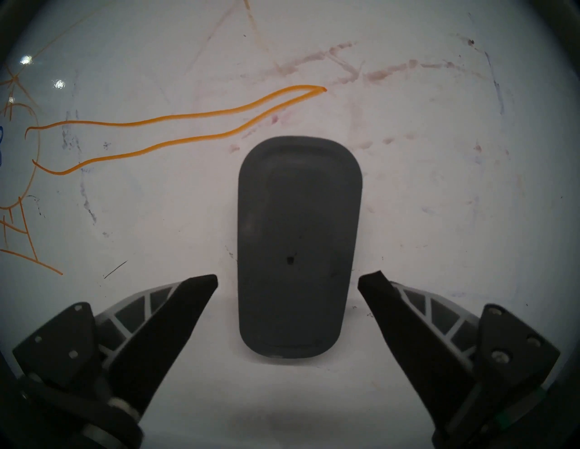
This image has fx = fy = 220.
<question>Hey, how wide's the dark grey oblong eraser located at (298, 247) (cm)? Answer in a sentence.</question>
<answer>To fit around the dark grey oblong eraser located at (298, 247), the fingers should spread 5.8 centimeters.</answer>
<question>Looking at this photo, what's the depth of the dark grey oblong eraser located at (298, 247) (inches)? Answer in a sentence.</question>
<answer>Looking through the camera, the dark grey oblong eraser located at (298, 247) is about 4.2 inches away.</answer>
